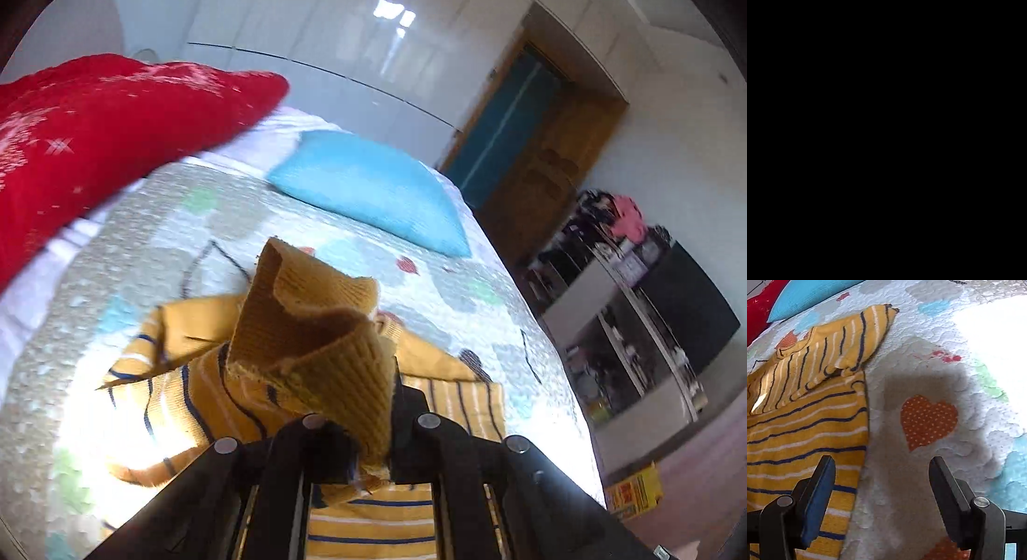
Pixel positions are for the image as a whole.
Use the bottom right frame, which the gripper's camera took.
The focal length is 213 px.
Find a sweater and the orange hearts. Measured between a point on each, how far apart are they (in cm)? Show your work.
Sweater: at (788, 443), depth ≈ 24.6 cm
Orange hearts: at (926, 422), depth ≈ 19.2 cm
Gap across the image ≈ 16.1 cm
Depth gap = 24.6 − 19.2 = 5.4 cm
Total distance = √(gap across the image² + depth gap²) = √(16.1² + 5.4²) = 17.0 cm
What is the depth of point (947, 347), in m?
0.240
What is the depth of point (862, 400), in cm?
23.6
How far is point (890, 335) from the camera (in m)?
0.309
